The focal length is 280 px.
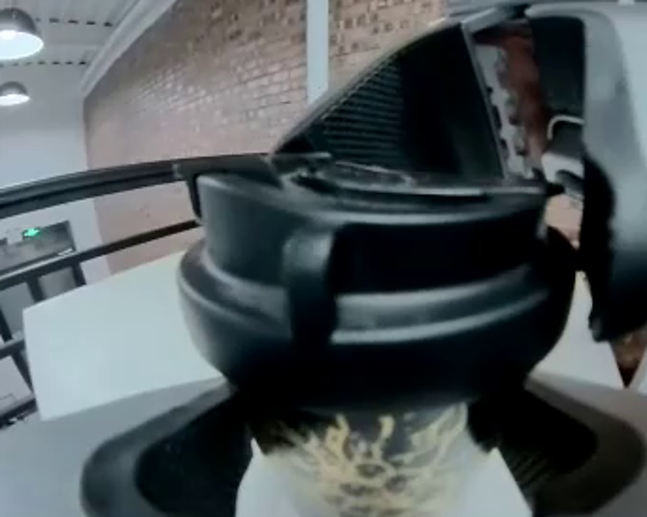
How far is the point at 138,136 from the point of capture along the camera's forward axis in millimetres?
2459

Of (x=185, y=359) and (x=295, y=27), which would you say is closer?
(x=185, y=359)

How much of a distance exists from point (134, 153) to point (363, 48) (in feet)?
8.79

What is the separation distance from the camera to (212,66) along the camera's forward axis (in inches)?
62.14

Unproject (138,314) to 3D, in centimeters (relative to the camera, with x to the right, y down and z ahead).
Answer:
(-26.7, 8.3, 38.0)

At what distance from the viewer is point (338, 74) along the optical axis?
1117 mm

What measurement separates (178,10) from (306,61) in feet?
4.91

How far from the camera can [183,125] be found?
6.353ft

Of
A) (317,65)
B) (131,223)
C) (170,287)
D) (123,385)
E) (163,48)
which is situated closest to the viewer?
(123,385)

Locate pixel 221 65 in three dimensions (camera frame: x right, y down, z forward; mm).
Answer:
(-670, -1196, 1526)

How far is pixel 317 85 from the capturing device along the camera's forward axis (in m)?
1.05

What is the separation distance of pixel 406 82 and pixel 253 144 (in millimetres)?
1648

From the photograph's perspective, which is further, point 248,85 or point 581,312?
point 248,85

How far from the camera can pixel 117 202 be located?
3.28m

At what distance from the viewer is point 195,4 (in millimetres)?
1518

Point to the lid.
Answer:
(361, 278)

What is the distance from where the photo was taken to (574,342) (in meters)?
0.24

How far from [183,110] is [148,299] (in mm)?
2027
